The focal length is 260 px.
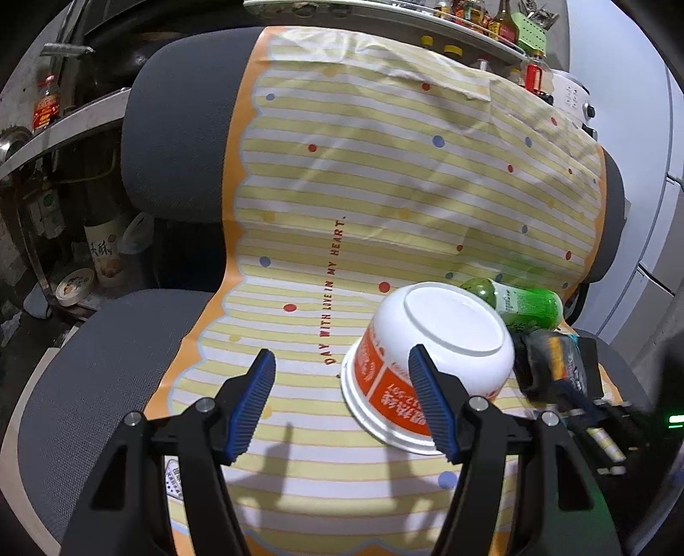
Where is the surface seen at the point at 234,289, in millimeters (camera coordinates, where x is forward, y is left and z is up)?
(316, 135, -2)

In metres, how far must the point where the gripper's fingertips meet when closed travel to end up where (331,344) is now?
0.127

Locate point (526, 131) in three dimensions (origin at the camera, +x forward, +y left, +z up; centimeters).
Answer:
(23.6, -24.3, 20.6)

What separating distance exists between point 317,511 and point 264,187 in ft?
0.997

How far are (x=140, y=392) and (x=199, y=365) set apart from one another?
2.51 inches

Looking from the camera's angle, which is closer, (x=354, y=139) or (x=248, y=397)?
(x=248, y=397)

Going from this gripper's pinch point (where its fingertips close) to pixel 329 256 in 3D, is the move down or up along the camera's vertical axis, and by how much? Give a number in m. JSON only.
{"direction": "up", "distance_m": 0.074}

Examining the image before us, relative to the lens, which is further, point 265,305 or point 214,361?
point 265,305

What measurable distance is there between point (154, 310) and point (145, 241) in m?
0.518

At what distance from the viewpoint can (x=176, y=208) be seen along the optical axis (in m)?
0.271

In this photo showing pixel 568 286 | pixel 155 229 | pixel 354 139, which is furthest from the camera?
pixel 568 286

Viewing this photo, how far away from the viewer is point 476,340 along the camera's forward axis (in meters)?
0.155

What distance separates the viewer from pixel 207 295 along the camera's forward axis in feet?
0.978

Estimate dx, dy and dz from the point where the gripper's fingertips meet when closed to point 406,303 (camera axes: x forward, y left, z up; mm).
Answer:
(47, -45, 25)

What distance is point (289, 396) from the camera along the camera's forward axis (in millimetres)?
199

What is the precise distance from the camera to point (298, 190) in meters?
0.278

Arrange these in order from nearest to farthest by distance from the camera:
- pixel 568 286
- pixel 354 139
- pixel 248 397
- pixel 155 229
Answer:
pixel 248 397, pixel 354 139, pixel 155 229, pixel 568 286

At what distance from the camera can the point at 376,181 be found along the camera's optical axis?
0.900ft

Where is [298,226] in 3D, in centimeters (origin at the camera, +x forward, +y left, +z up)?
(30.0, 5.0, 7.2)

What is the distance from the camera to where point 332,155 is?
261 mm

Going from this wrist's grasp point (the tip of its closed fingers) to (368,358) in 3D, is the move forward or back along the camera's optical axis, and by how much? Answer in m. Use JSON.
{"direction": "forward", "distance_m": 0.049}

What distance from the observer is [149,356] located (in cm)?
19.9

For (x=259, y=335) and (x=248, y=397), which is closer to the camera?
(x=248, y=397)

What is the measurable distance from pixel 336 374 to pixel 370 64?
337 mm

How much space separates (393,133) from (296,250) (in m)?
0.181

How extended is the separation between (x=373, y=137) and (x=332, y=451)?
0.297 metres

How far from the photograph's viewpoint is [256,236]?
307 millimetres
